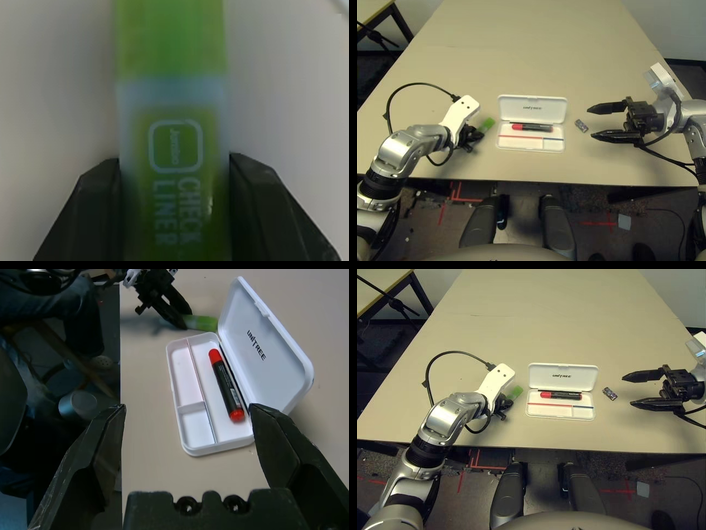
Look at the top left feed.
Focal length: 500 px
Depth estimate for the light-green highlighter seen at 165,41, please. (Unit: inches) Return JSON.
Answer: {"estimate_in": 4.2}
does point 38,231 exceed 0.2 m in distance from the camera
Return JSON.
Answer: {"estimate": false}
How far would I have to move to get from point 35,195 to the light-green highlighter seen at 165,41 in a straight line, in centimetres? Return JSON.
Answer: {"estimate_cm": 5.2}
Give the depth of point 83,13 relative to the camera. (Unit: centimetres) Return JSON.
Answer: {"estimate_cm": 13.2}
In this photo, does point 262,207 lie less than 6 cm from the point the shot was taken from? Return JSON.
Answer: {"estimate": false}
